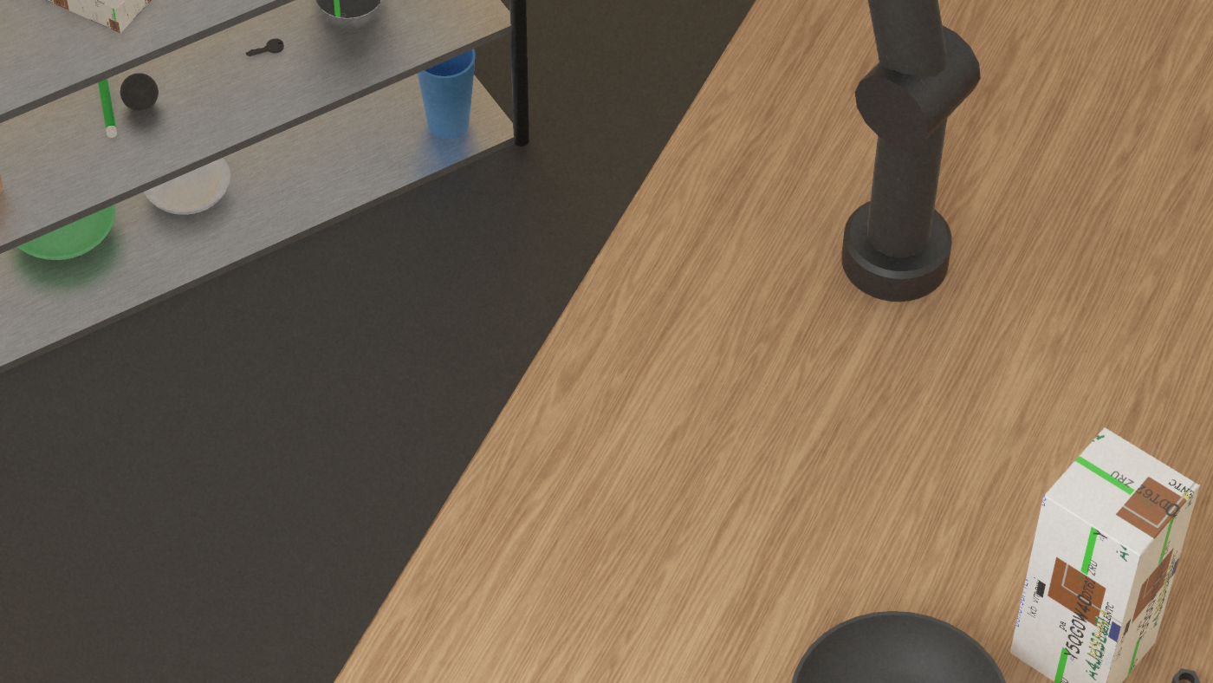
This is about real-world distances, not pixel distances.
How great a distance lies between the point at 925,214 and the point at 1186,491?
368 mm

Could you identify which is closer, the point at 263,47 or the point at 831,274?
the point at 831,274

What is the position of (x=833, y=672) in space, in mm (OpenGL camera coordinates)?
(154, -223, -1995)

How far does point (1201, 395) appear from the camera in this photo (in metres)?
2.16

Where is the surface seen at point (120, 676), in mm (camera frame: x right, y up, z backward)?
(-478, -329, -2899)

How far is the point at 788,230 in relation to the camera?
7.404 feet

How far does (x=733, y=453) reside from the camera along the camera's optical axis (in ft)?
6.98

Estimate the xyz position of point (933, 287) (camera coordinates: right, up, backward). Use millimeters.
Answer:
(245, 41, -2212)

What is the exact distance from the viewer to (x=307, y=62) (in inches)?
123.93

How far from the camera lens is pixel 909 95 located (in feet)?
6.70

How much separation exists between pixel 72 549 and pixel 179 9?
21.91 inches

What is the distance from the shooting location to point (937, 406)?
2155 mm

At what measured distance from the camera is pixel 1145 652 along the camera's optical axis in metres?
2.02

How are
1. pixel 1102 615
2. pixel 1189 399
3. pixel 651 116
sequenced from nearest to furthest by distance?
1. pixel 1102 615
2. pixel 1189 399
3. pixel 651 116

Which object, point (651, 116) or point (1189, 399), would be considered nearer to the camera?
point (1189, 399)

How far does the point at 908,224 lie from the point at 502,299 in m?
1.08

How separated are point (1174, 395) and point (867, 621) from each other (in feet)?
1.07

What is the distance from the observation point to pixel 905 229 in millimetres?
2169

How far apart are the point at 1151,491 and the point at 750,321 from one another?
41.7 centimetres

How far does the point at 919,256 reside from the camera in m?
2.20

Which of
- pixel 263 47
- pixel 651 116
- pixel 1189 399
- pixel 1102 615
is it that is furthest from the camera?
pixel 651 116

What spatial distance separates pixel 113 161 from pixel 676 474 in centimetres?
113.4
